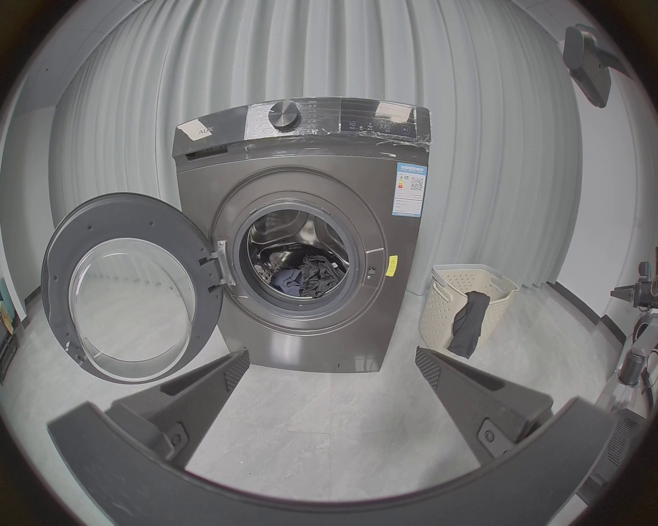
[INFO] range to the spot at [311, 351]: 55.4 cm
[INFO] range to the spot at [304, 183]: 34.8 cm
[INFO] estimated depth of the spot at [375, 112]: 27.2 cm
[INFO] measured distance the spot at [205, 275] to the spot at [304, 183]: 31.5 cm
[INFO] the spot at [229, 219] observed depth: 38.7 cm
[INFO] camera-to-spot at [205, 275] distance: 37.4 cm
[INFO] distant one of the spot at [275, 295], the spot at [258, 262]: the spot at [258, 262]
